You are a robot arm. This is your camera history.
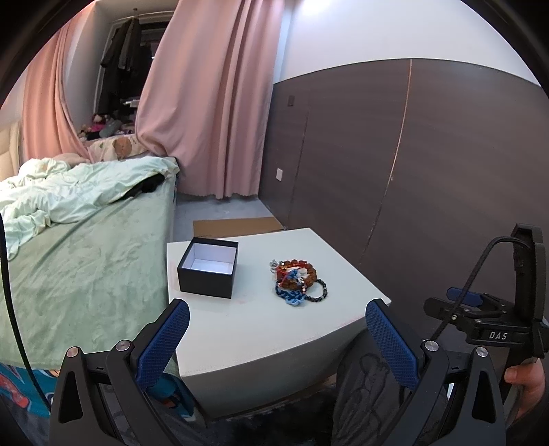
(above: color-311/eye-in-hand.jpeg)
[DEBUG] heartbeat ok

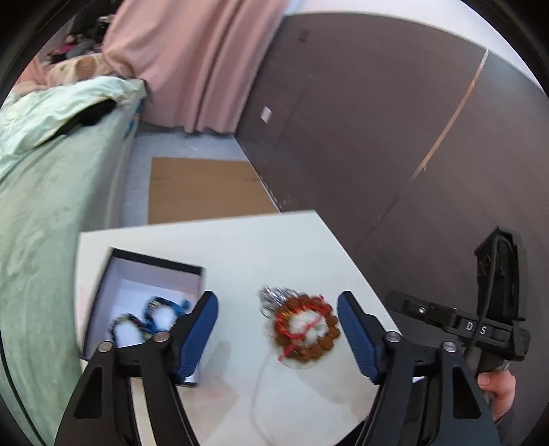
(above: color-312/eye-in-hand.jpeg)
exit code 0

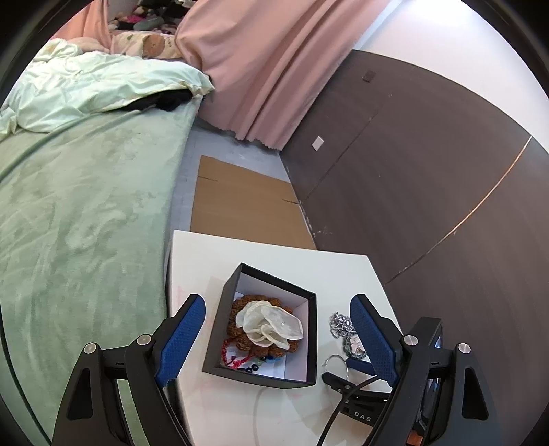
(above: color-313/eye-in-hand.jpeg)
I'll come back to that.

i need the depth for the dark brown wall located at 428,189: About 0.656 m.
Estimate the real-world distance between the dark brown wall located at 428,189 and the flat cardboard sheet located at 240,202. About 0.907 m.
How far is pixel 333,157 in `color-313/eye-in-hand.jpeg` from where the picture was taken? About 1.177 m.
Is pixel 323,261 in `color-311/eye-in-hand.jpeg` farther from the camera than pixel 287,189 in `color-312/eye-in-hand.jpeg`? Nope.
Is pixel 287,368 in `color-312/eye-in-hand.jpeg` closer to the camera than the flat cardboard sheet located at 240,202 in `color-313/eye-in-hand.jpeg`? Yep.
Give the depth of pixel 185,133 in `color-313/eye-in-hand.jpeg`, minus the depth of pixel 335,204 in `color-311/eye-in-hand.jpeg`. -0.598 m.
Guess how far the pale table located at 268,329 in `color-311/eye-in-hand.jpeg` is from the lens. About 0.333 m.
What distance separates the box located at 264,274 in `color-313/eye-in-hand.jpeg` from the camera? About 0.235 m.
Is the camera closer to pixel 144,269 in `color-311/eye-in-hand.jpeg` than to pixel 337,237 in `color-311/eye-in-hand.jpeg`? Yep.
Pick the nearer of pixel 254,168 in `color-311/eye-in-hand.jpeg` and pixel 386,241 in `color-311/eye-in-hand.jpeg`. Pixel 386,241 in `color-311/eye-in-hand.jpeg`.
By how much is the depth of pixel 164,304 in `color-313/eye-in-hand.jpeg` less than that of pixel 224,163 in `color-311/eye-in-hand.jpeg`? 1.535 m.
